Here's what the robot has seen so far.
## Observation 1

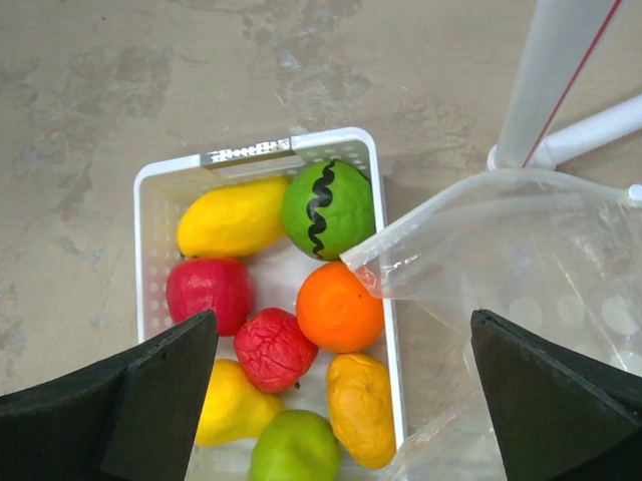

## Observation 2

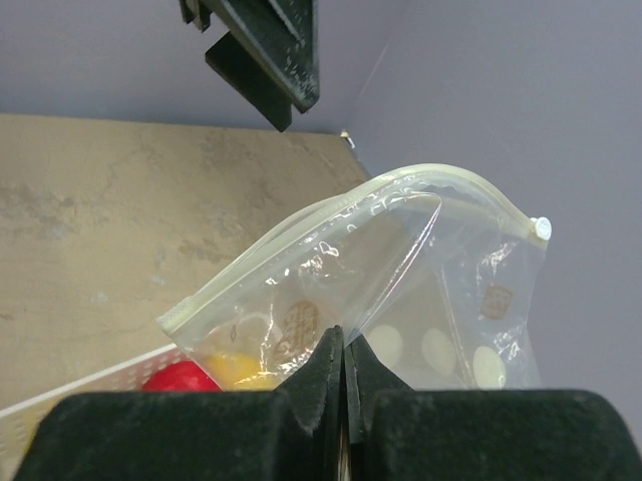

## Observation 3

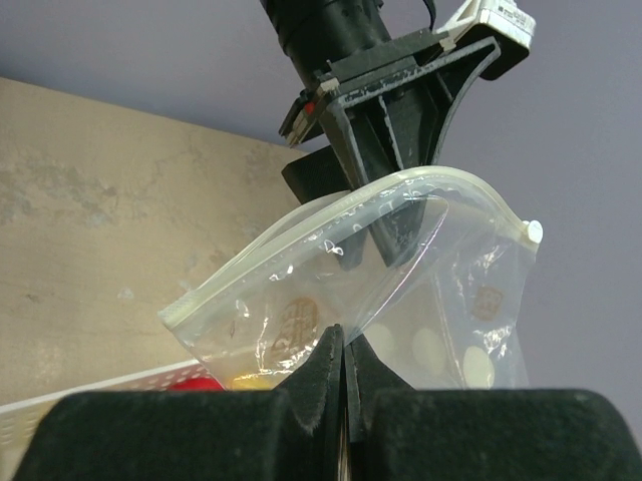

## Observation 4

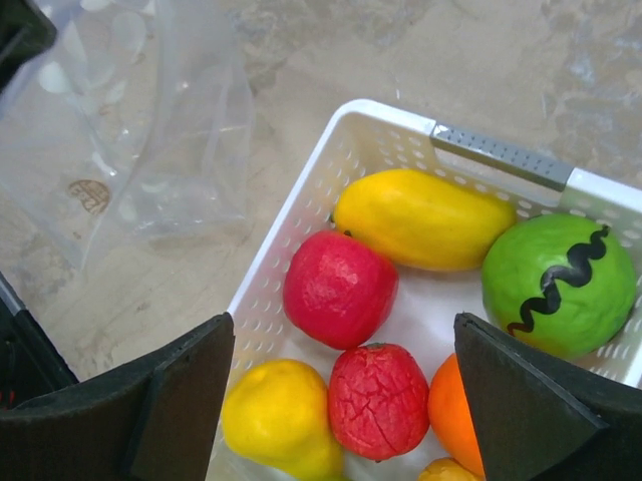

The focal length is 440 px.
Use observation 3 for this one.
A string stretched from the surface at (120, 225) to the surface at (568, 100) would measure 680 mm.
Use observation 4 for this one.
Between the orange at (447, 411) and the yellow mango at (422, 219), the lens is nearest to the orange.
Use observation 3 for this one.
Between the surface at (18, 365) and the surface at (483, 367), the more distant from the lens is the surface at (18, 365).
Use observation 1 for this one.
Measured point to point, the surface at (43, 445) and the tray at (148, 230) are 335 mm apart.
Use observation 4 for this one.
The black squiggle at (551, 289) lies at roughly 207 mm from the camera.
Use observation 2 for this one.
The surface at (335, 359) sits 98 mm from the camera.
